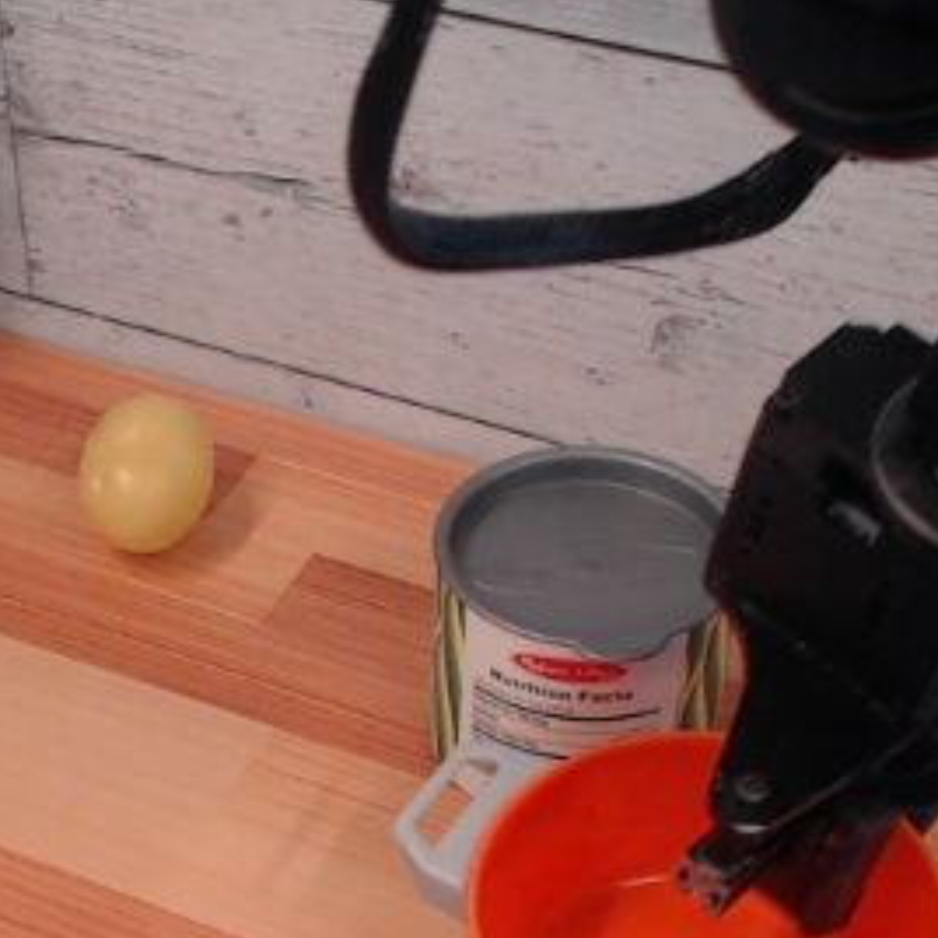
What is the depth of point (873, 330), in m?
0.35
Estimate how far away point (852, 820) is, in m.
0.36
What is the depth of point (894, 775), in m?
0.41
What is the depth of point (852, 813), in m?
0.36
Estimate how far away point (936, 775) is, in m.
0.40
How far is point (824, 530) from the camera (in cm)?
34.3
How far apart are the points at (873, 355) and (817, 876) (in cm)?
9.1
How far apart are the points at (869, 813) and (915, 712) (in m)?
0.02
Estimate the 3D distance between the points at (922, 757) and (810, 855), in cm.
4.1
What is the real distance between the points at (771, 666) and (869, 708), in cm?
1.7
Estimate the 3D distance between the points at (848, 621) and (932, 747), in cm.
5.4
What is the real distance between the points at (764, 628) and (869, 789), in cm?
3.3
